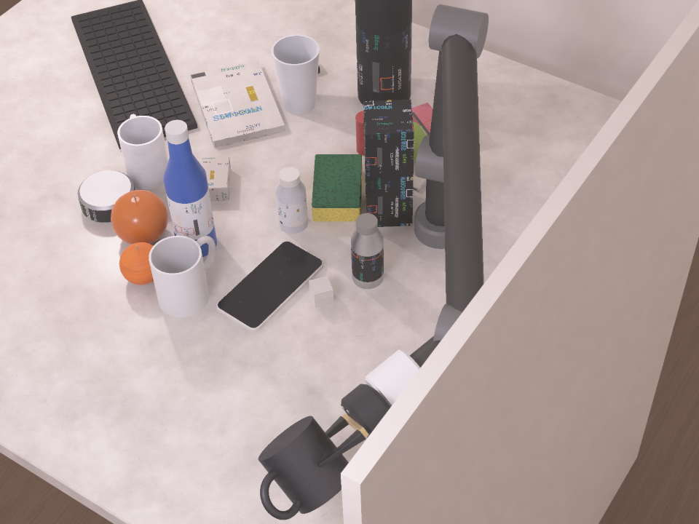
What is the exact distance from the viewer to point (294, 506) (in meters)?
1.357

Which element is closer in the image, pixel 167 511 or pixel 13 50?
pixel 167 511

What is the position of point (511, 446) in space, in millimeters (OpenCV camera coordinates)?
(199, 226, 1486)

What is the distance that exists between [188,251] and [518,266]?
0.644 meters

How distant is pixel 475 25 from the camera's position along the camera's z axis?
1546 mm

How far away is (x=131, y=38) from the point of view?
2100mm

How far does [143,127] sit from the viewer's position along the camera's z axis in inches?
73.38

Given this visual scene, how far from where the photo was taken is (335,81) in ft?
6.668

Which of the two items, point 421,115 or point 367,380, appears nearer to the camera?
point 367,380

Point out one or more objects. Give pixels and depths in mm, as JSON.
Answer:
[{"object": "bottle", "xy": [367, 252], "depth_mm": 1671}, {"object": "keyboard", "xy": [131, 66], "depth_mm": 2050}]

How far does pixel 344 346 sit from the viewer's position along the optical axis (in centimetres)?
166.3

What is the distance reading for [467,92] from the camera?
4.986 ft

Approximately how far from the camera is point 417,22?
2209 mm

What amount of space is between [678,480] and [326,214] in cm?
120.2

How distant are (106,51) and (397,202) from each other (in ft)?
2.084

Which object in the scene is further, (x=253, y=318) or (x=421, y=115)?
(x=421, y=115)

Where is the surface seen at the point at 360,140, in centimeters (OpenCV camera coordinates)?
(1.6, -19.0, 188.8)

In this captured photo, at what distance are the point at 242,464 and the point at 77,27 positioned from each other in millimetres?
952
